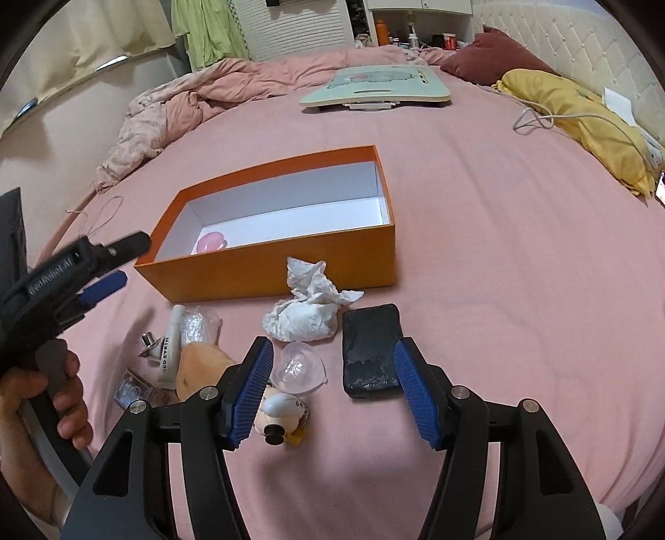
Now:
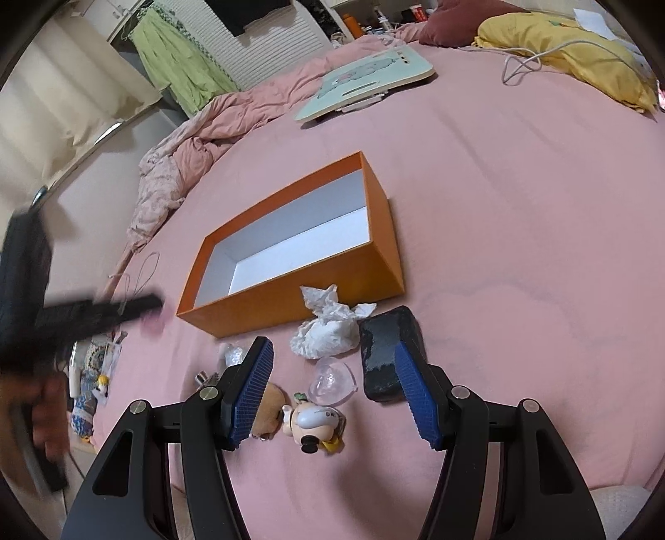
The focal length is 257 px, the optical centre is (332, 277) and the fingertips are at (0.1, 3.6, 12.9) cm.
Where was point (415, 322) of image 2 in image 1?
[399, 323]
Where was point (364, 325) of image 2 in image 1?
[349, 316]
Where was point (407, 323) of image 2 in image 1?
[395, 321]
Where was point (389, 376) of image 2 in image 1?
[373, 372]
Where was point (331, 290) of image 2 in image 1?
[321, 266]
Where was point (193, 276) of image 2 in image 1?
[160, 228]
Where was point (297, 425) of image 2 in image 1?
[263, 412]
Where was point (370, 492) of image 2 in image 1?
[330, 492]
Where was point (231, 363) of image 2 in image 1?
[186, 330]
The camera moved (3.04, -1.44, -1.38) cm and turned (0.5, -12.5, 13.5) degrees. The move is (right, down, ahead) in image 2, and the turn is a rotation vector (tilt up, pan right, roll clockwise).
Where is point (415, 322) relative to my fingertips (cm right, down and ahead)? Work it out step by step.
Match in image 1: (399, 323)
Lens distortion: small
Corrected for the turn = (399, 323) rotated by (-0.5, 12.5, -13.5) degrees = (474, 304)
Parallax in x = 474 - 415 = 59 px
Pixels from centre = 474 - 332 = 142 px
Depth = (focal length · move right - pixels from centre · move ahead) / parallax = (257 · 3.04 - 142 · (-1.38)) / 59 = (781.28 - (-195.96)) / 59 = 977.24 / 59 = 16.6 cm
Right of the camera ≈ 5.7 cm
Down from the camera ≈ 3.1 cm
From the fingertips = (right, down, depth) - fingertips = (5.7, 3.1, 16.6) - (0.1, 3.6, 12.9) = (5.6, -0.5, 3.7) cm
Between the fingers? no
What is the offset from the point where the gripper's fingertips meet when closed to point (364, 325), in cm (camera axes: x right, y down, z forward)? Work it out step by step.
Match in image 1: (349, 316)
Lens distortion: small
Corrected for the turn = (349, 316) rotated by (-0.5, 12.5, -13.5) degrees = (416, 308)
Parallax in x = 416 - 364 = 52 px
Pixels from centre = 416 - 332 = 84 px
Depth = (focal length · move right - pixels from centre · move ahead) / parallax = (257 · 3.04 - 84 · (-1.38)) / 52 = (781.28 - (-115.92)) / 52 = 897.2 / 52 = 17.3 cm
Right of the camera = (x - centre x) · depth / focal length = (364 - 332) · 17.3 / 257 = 2.2 cm
Down from the camera = (y - centre y) · depth / focal length = (325 - 277) · 17.3 / 257 = 3.2 cm
From the fingertips = (right, down, depth) - fingertips = (2.2, 3.2, 17.3) - (0.1, 3.6, 12.9) = (2.1, -0.4, 4.4) cm
Between the fingers? no
